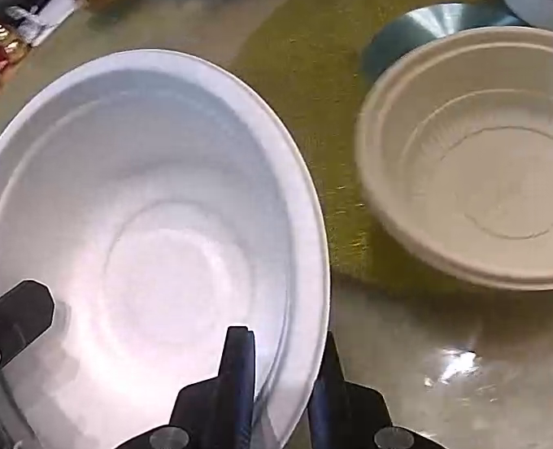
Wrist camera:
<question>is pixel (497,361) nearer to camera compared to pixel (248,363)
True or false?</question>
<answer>false</answer>
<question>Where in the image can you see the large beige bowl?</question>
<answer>(514,167)</answer>
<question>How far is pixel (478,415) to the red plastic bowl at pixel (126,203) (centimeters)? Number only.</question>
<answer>not in the image</answer>
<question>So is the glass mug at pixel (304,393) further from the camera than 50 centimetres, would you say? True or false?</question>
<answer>glass mug not found</answer>
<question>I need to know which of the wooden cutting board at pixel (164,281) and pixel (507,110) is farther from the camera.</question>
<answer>wooden cutting board not visible</answer>
